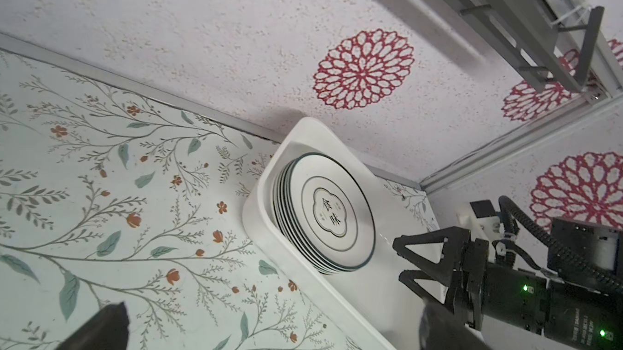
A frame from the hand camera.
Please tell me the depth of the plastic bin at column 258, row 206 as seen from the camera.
around 37.6 centimeters

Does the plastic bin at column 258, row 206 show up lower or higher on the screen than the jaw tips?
higher

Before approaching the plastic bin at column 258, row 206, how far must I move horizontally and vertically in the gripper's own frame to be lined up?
left 2.4 centimeters, then down 14.5 centimeters

